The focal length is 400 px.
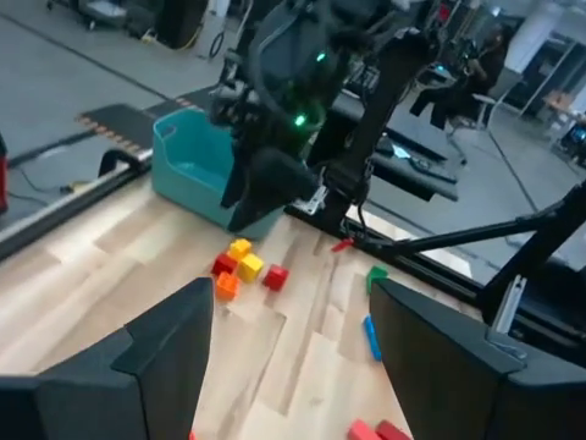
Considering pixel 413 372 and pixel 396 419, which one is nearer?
pixel 413 372

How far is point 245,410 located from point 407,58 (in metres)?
0.546

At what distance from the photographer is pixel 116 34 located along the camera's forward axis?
4.052 m

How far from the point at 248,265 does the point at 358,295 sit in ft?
0.724

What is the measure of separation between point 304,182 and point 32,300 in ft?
1.185

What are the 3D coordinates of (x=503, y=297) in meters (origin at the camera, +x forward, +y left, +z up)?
(0.805, -0.408, -0.152)

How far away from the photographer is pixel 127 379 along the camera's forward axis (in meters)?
0.055

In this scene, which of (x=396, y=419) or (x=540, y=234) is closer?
(x=396, y=419)

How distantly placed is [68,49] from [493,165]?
194.27 inches

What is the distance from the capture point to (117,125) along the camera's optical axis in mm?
2575

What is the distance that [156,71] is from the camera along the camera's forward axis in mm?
3639

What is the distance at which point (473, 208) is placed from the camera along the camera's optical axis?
3.811 m

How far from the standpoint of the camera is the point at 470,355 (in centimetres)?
6.7

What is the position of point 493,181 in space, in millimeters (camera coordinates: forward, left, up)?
(4711, -2270, 437)

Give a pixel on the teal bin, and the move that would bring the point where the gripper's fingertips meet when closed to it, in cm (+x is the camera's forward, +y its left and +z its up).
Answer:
(193, 164), offset (72.5, 21.5, 13.9)

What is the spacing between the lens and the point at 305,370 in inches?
21.16

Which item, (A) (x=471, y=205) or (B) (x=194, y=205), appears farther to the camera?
(A) (x=471, y=205)

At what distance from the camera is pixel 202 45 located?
4568 millimetres
